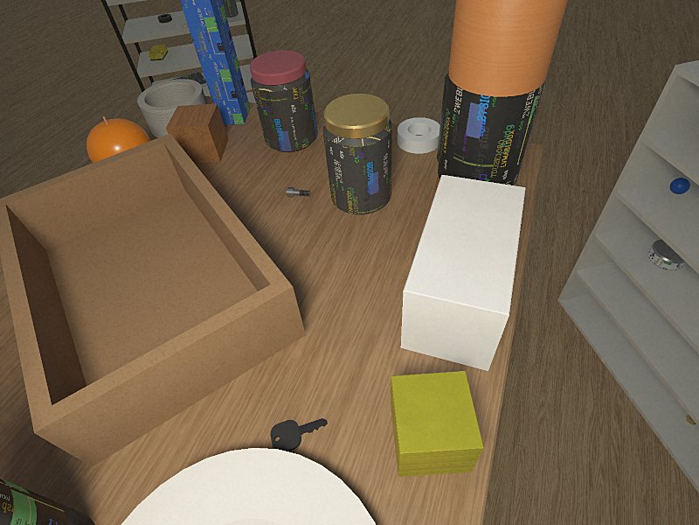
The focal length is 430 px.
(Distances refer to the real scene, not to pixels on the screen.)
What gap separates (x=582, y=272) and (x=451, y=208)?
3.672ft

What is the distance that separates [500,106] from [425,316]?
0.655ft

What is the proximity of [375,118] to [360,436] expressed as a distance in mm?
297

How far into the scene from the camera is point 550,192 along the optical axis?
1.809 metres

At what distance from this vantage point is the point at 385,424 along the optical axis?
349 millimetres

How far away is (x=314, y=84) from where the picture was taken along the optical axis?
2585 millimetres

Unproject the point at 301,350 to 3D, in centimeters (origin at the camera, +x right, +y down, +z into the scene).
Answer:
(-4.4, 8.2, 39.9)

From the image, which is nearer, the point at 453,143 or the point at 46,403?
the point at 46,403

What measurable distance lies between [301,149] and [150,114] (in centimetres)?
23.0

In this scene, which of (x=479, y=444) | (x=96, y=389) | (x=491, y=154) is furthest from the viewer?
(x=491, y=154)

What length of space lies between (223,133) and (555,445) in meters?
1.129

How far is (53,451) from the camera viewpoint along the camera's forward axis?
0.352 metres

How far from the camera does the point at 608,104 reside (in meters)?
2.225

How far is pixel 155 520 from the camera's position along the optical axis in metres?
0.301

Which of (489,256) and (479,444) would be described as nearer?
(479,444)

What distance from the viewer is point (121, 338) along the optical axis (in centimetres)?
41.8

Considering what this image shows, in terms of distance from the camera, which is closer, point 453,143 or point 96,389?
point 96,389

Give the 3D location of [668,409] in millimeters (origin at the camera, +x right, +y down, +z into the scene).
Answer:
(877, 404, 1179)

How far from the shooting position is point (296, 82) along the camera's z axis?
542 mm

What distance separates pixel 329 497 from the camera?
303 millimetres

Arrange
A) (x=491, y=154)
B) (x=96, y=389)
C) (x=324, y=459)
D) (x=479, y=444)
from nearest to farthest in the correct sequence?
(x=479, y=444) < (x=96, y=389) < (x=324, y=459) < (x=491, y=154)

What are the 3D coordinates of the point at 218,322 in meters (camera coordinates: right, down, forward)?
(-0.103, 0.047, 0.335)

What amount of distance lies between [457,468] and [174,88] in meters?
0.667
